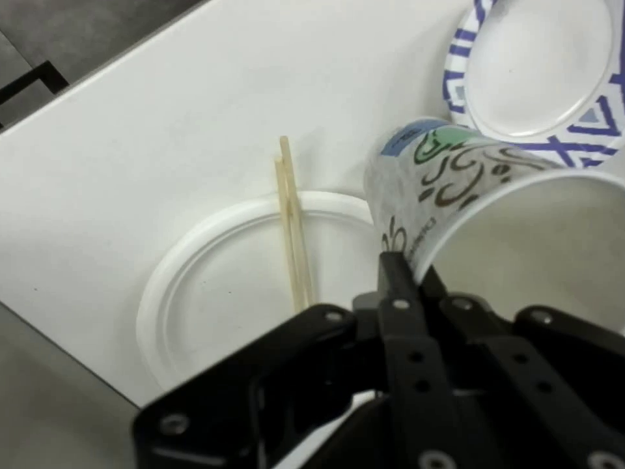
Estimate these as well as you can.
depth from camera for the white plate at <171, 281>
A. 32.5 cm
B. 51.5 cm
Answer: A
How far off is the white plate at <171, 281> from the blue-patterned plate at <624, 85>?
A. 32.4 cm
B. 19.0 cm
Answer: A
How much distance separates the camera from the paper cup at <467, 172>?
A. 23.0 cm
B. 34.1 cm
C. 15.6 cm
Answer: C
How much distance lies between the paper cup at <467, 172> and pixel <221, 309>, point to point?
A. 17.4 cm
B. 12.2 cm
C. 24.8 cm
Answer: C
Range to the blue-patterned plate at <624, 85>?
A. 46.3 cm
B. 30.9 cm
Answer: B
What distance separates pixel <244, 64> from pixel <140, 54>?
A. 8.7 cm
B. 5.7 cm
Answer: B
